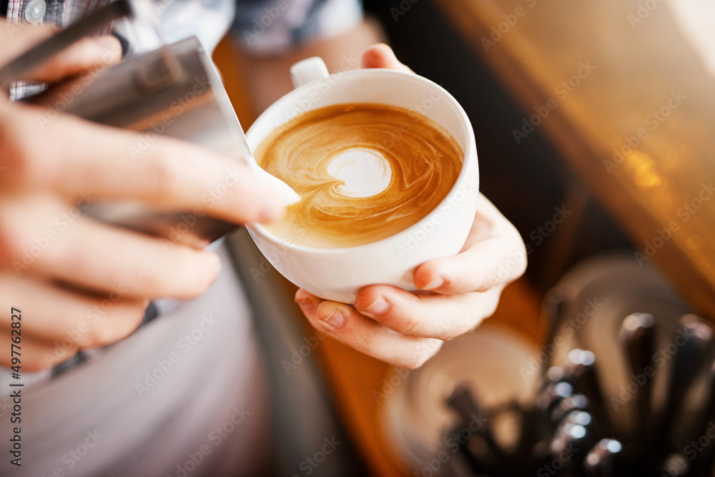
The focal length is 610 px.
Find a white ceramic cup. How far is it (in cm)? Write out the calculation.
Pixel: (398, 246)
Edge pixels: (353, 302), (375, 70)
Apparent span = √((375 - 353)² + (302 - 70)²) = 233 px
Actual span ≈ 9.9 cm
Depth = focal length · actual span / apparent span = 610 · 9.9 / 233 = 25.9 cm
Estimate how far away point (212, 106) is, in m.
0.23
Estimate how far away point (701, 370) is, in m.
0.35
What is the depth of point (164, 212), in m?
0.23
